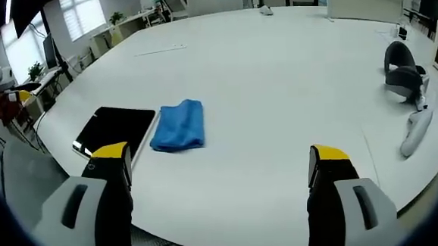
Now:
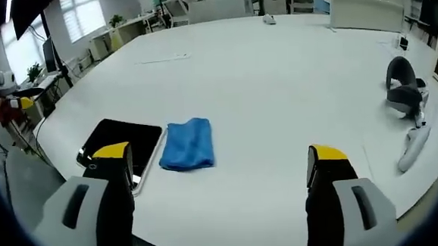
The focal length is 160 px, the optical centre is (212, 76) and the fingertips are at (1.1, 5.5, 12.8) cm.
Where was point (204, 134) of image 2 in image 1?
[195, 115]
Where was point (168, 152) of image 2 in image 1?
[159, 133]
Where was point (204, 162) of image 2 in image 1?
[194, 142]
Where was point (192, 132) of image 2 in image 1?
[183, 114]
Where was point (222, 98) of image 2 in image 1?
[216, 82]
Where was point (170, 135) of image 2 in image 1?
[162, 117]
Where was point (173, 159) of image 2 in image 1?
[163, 139]
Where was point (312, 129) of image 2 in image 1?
[308, 116]
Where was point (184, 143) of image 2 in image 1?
[175, 124]
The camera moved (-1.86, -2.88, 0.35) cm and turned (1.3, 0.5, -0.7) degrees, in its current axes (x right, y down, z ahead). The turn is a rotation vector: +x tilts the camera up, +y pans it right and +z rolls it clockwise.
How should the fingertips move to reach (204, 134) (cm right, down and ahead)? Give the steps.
In image 1: (195, 115)
Lens distortion: too large to triangulate
Depth by eye ≈ 28.4 cm
Right of the camera ≈ -1.5 cm
Down from the camera ≈ 10.9 cm
From the fingertips = (right, down, depth) − fingertips = (-1.5, 10.9, 28.4) − (1.1, 5.5, 12.8) = (-2.6, 5.4, 15.6) cm
Would closing now pinch that exact spot? no
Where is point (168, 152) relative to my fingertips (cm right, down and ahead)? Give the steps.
In image 1: (159, 133)
Lens distortion: too large to triangulate
Depth by eye ≈ 25.5 cm
Right of the camera ≈ -7.8 cm
Down from the camera ≈ 13.7 cm
From the fingertips = (right, down, depth) − fingertips = (-7.8, 13.7, 25.5) − (1.1, 5.5, 12.8) = (-8.9, 8.2, 12.7) cm
Would closing now pinch that exact spot? no
